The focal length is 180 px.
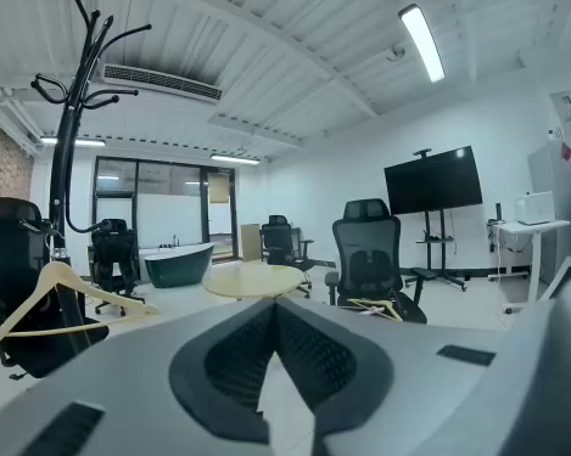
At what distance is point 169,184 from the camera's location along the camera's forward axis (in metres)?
4.684

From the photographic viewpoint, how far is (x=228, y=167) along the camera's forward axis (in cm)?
587.1

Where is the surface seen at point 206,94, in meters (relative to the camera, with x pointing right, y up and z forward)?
(-1.128, 1.900, 2.079)

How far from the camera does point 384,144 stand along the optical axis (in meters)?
3.307

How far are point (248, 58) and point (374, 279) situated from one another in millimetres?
3067

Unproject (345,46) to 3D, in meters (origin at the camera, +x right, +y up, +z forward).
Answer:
(0.846, 2.354, 1.698)

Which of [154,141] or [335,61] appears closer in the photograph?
[335,61]

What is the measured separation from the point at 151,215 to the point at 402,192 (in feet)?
19.310

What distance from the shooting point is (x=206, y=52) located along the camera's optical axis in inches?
64.32

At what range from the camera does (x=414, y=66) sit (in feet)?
6.226

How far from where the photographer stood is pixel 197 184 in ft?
17.303

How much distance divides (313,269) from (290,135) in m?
3.590

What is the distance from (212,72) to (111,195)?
13.460 feet

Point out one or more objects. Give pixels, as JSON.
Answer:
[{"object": "pole", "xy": [63, 169]}]

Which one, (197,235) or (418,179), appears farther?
(197,235)

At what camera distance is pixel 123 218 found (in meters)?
3.892

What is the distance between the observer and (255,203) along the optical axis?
6.239 metres
